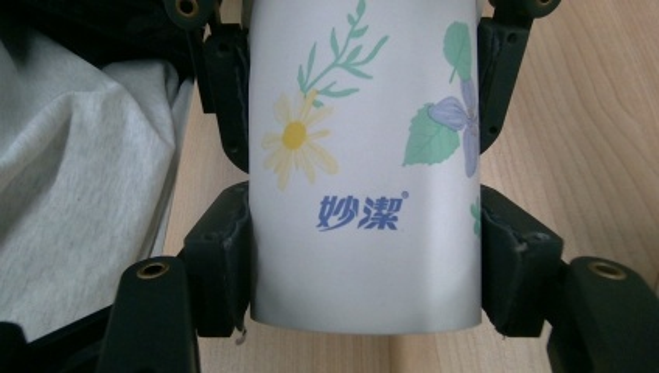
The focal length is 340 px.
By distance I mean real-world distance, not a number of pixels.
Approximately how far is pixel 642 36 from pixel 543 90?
0.072 m

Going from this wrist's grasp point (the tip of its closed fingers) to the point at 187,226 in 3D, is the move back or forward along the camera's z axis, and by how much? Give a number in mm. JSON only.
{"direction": "forward", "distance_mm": 72}

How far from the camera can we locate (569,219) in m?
0.162

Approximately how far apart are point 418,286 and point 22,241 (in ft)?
0.608

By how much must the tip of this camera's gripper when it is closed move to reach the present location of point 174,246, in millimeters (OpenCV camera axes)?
(-91, 26, 68)

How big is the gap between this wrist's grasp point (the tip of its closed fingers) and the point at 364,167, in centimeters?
5.0

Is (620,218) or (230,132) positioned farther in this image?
(620,218)

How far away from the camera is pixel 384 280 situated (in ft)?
0.202

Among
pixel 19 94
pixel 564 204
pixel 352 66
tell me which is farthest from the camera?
pixel 19 94

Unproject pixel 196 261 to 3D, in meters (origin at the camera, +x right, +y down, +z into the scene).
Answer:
(-0.025, 0.014, 0.064)

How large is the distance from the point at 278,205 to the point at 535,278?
0.171 feet

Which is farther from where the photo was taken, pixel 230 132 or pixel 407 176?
pixel 230 132

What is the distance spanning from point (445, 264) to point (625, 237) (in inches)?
5.77

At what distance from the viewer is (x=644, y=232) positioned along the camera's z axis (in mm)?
155

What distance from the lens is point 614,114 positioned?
0.182m

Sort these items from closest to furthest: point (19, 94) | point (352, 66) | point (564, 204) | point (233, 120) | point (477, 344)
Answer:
1. point (352, 66)
2. point (233, 120)
3. point (477, 344)
4. point (564, 204)
5. point (19, 94)

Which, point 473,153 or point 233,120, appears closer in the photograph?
point 473,153

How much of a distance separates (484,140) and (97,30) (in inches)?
10.16

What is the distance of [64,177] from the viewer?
0.175 metres

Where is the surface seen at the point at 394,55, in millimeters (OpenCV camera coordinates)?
(12, -24, 63)

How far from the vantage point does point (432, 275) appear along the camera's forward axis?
64 millimetres

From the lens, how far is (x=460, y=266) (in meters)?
0.067

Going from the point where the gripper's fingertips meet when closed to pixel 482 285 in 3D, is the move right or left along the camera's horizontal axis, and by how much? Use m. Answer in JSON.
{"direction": "right", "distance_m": 0.027}

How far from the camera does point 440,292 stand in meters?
0.064

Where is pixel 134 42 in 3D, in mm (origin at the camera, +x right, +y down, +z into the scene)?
(-145, -107, 251)

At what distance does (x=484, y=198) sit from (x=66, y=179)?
0.199 metres

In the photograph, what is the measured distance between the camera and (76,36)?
0.230 meters
